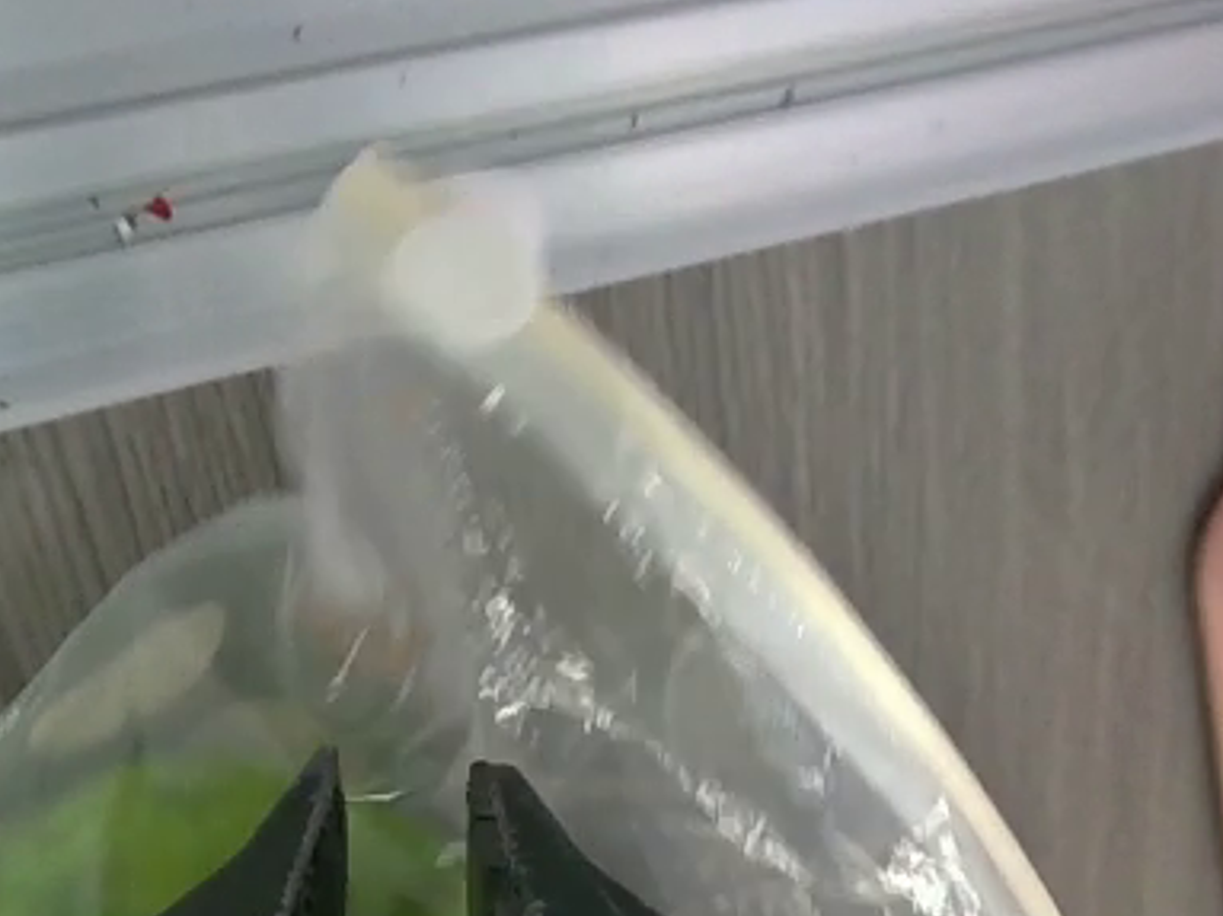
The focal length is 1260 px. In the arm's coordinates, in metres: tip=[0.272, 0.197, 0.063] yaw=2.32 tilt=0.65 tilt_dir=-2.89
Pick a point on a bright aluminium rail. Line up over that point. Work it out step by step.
Bright aluminium rail: pixel (761, 97)
Spot straight below the gripper: (331, 682)
Gap right in the image ≈ 0.073 m
Gap up in the image ≈ 0.083 m
Image right, in the arm's axes = (cos(yaw), sin(yaw)) = (cos(2.32), sin(2.32)) = (-0.681, 0.732)
Image up, in the arm's axes = (-sin(yaw), cos(yaw)) = (-0.732, -0.681)
Move = gap right × image right + gap up × image up = 0.073 × (-0.681, 0.732) + 0.083 × (-0.732, -0.681) = (-0.110, -0.003) m
Target = tip + move = (0.272, 0.197) + (-0.110, -0.003) = (0.162, 0.194) m
Length of the move = √((-0.110)² + (-0.003)²) = 0.110 m
Lined up before the move (within 0.02 m)? 0.110 ≥ 0.02, so no
